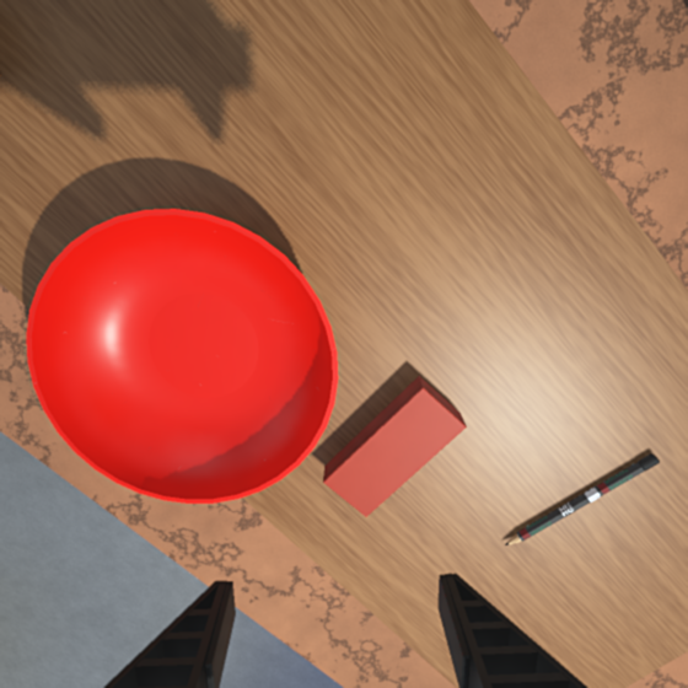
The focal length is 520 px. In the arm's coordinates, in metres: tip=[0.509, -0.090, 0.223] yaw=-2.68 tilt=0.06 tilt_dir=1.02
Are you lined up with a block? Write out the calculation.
Block: at (393, 446)
Where the gripper would land: (349, 341)
Error right in the picture ≈ 0.028 m
Error up in the picture ≈ -0.064 m
Picture right, in the arm's axes = (cos(yaw), sin(yaw)) = (cos(-2.68), sin(-2.68)) = (-0.895, -0.445)
Picture up, in the arm's axes = (-sin(yaw), cos(yaw)) = (0.445, -0.895)
Move = error right × picture right + error up × picture up = 0.028 × (-0.895, -0.445) + (-0.064) × (0.445, -0.895) = (-0.054, 0.045) m
New position = tip + move = (0.509, -0.090) + (-0.054, 0.045) = (0.455, -0.045) m
Length of the move = √((-0.054)² + 0.045²) = 0.070 m
Lined up (within 0.02 m)? 0.070 ≥ 0.02, so no
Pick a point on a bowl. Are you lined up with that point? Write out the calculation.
Bowl: at (182, 356)
Where the gripper would land: (349, 341)
Error right in the picture ≈ -0.109 m
Error up in the picture ≈ -0.008 m
Picture right, in the arm's axes = (cos(yaw), sin(yaw)) = (cos(-2.68), sin(-2.68)) = (-0.895, -0.445)
Picture up, in the arm's axes = (-sin(yaw), cos(yaw)) = (0.445, -0.895)
Move = error right × picture right + error up × picture up = -0.109 × (-0.895, -0.445) + (-0.008) × (0.445, -0.895) = (0.094, 0.056) m
New position = tip + move = (0.509, -0.090) + (0.094, 0.056) = (0.603, -0.034) m
Length of the move = √(0.094² + 0.056²) = 0.109 m
Lined up (within 0.02 m)? 0.109 ≥ 0.02, so no
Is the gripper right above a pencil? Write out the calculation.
Pencil: at (585, 498)
Where the gripper would land: (349, 341)
Error right in the picture ≈ 0.163 m
Error up in the picture ≈ -0.113 m
Picture right, in the arm's axes = (cos(yaw), sin(yaw)) = (cos(-2.68), sin(-2.68)) = (-0.895, -0.445)
Picture up, in the arm's axes = (-sin(yaw), cos(yaw)) = (0.445, -0.895)
Move = error right × picture right + error up × picture up = 0.163 × (-0.895, -0.445) + (-0.113) × (0.445, -0.895) = (-0.196, 0.029) m
New position = tip + move = (0.509, -0.090) + (-0.196, 0.029) = (0.313, -0.061) m
Length of the move = √((-0.196)² + 0.029²) = 0.198 m
Lined up (within 0.02 m)? 0.198 ≥ 0.02, so no
